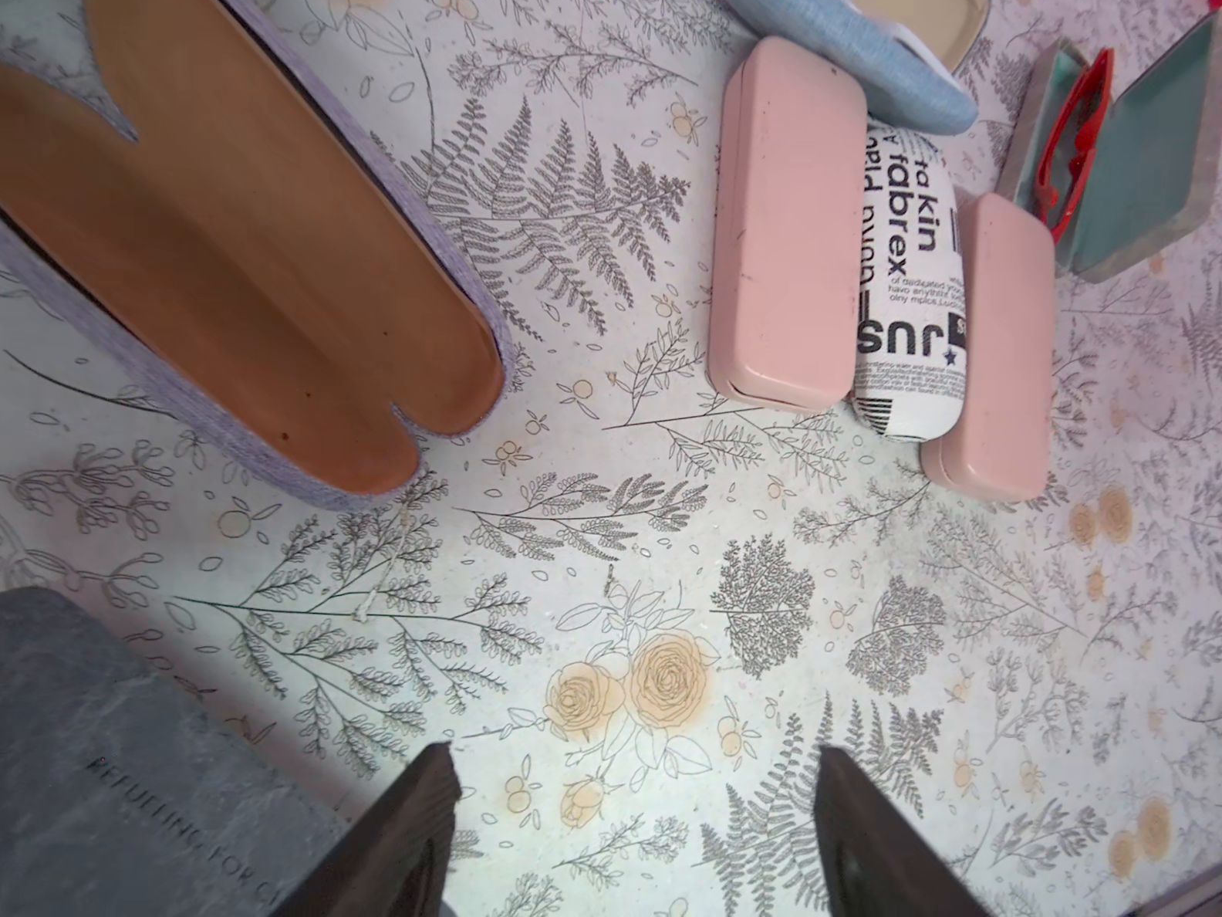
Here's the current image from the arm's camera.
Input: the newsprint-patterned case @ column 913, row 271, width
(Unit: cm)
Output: I'd say 5.5 cm.
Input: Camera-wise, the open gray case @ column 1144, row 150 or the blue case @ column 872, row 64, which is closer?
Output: Should be the blue case.
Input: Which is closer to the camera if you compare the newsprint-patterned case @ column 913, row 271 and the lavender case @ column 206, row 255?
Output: That's the lavender case.
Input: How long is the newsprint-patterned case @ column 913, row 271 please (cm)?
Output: Best guess, 15.6 cm.
